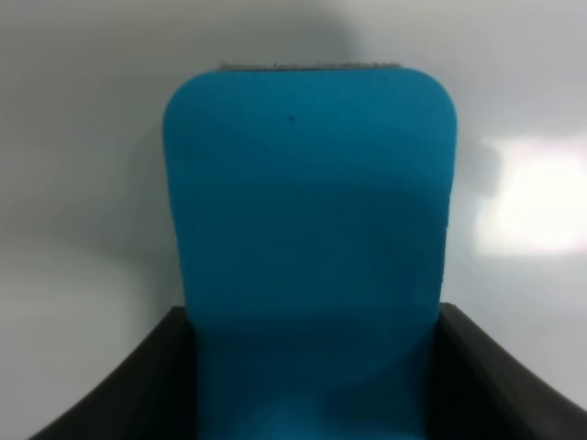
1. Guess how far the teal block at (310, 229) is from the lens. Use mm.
Its depth is about 102 millimetres.
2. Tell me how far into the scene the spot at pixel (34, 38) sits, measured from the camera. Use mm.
The spot at pixel (34, 38) sits about 154 millimetres away.
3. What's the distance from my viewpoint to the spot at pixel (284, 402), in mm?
112 millimetres from the camera.
